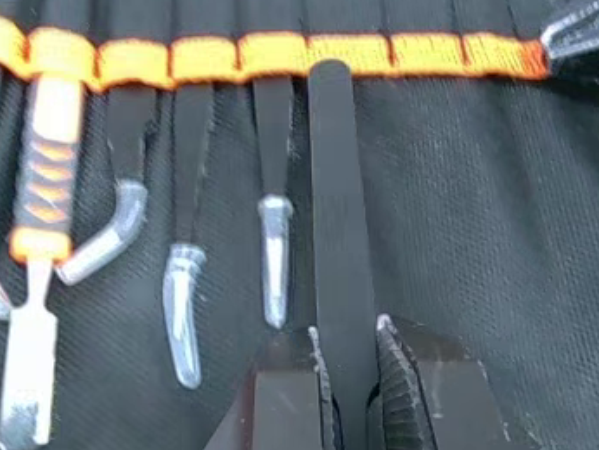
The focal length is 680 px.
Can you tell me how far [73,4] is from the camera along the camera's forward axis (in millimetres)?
150

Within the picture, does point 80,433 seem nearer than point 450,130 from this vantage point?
Yes

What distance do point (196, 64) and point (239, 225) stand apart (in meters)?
0.04

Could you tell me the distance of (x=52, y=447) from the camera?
10.5 centimetres

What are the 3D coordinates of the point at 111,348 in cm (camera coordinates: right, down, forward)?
(-3.2, 2.1, 11.4)

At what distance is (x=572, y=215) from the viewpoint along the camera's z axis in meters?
0.14

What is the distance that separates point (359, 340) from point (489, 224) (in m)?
0.05

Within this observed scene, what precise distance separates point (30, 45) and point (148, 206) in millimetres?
46

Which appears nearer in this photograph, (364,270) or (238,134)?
(364,270)

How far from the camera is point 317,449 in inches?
2.52

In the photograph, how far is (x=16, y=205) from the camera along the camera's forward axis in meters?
0.12

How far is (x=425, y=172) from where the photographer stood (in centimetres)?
13.8

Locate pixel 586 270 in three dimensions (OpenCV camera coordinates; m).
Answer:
(0.054, 0.009, 0.130)

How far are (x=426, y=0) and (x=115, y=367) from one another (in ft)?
0.35

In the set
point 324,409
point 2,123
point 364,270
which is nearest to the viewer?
point 324,409

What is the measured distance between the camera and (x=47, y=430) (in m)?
0.11

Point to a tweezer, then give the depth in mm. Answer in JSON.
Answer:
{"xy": [336, 210], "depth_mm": 116}

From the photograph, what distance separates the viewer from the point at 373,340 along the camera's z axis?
9.8cm
